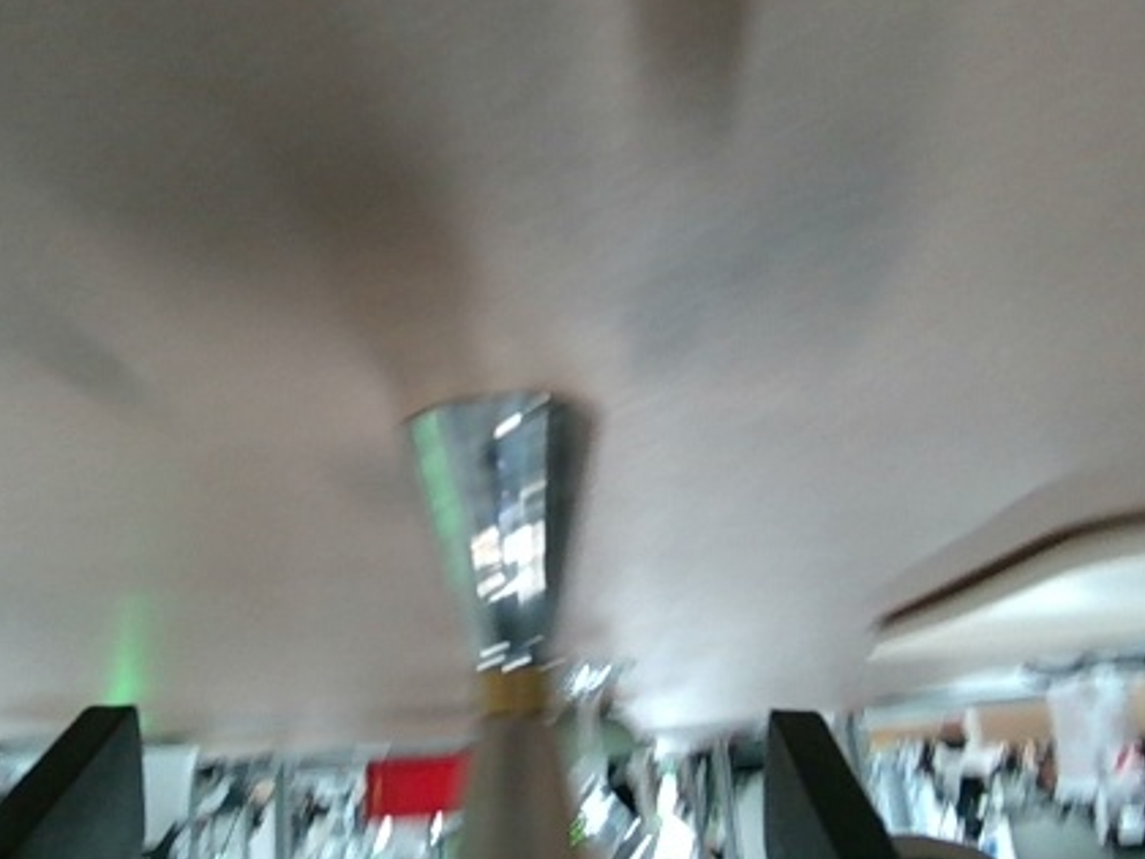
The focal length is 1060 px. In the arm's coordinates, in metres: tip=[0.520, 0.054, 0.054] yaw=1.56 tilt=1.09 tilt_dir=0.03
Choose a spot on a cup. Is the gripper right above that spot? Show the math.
Cup: at (508, 527)
Going straight down, the gripper lands at: (430, 385)
Offset right in the picture ≈ 0.012 m
Offset up in the picture ≈ -0.024 m
Picture right, in the arm's axes = (cos(yaw), sin(yaw)) = (cos(1.56), sin(1.56)) = (0.011, 1.000)
Picture up, in the arm's axes = (-sin(yaw), cos(yaw)) = (-1.000, 0.011)
Move = offset right · picture right + offset up · picture up = 0.012 · (0.011, 1.000) + (-0.024) · (-1.000, 0.011) = (0.024, 0.012) m
Goal = tip + move = (0.520, 0.054) + (0.024, 0.012) = (0.544, 0.066) m
Length of the move = √(0.024² + 0.012²) = 0.027 m
Lined up (within 0.02 m)? 0.027 ≥ 0.02, so no
